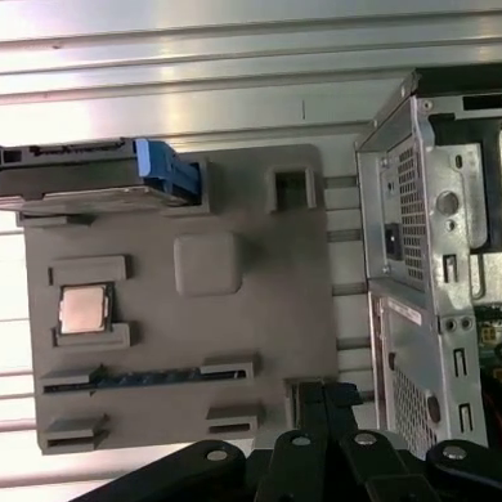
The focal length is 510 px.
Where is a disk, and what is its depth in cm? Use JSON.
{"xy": [65, 173], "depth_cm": 22.1}
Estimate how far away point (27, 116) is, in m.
0.377
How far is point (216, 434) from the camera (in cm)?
34.2
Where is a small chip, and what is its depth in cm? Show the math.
Pixel: (83, 309)
Edge pixels: (59, 311), (108, 308)
Apparent size = √((108 - 59)² + (311 - 308)²) = 49 px
Actual size ≈ 3.4 cm
Distance = focal length × actual size / apparent size = 510 × 3.4 / 49 = 35.4 cm
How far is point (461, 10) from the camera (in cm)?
38.7
